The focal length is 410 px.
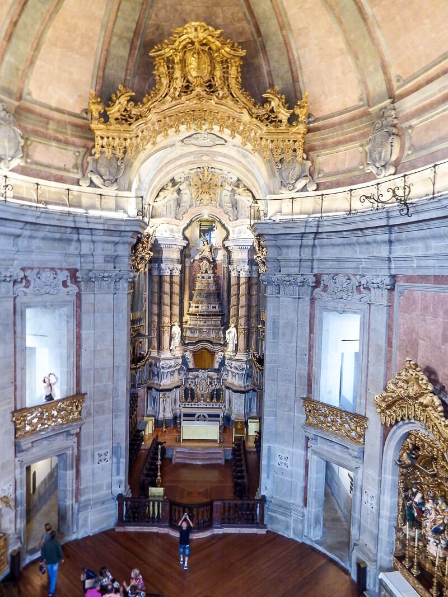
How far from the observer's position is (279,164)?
1224cm

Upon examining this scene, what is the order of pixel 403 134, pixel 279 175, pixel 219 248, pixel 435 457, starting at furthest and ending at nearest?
pixel 219 248, pixel 279 175, pixel 403 134, pixel 435 457

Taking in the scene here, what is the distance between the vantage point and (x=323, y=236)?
36.0ft

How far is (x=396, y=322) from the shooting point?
9.57 m

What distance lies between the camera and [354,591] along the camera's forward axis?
9.90m

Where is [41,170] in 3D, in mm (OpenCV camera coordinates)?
(-5028, -3511, 11188)

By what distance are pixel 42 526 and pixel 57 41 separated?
44.6ft

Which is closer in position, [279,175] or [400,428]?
[400,428]

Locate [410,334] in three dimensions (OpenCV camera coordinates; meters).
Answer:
(4.20, 0.81, 9.18)

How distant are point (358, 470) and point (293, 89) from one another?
1074 centimetres

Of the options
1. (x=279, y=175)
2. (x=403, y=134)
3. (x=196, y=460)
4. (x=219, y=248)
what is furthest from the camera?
(x=219, y=248)

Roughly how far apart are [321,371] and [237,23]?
1022 cm

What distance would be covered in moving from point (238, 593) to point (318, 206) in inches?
409

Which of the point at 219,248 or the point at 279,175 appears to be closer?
the point at 279,175

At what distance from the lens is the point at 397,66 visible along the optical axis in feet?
31.8

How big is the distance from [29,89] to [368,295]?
10247 millimetres

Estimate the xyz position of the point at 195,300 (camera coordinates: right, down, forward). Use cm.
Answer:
(-156, 9, 2198)

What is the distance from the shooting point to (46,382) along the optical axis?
11.2 m

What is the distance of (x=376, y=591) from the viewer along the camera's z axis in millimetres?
9695

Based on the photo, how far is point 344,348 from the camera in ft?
41.7

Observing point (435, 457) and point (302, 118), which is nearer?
point (435, 457)

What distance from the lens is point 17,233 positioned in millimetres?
9609

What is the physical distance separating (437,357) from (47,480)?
43.8 ft
